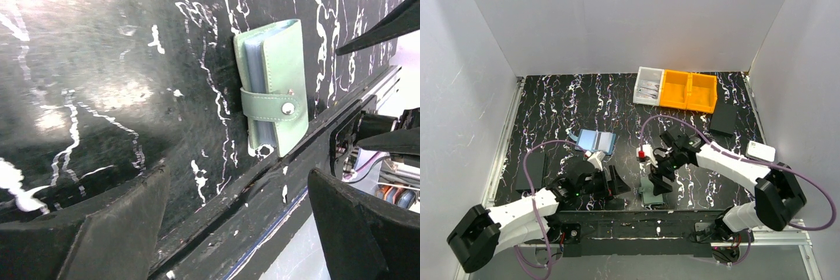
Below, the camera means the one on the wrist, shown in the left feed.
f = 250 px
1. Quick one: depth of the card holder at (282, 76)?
Looks like 20.3 cm.
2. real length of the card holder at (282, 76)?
11.5 cm or so.
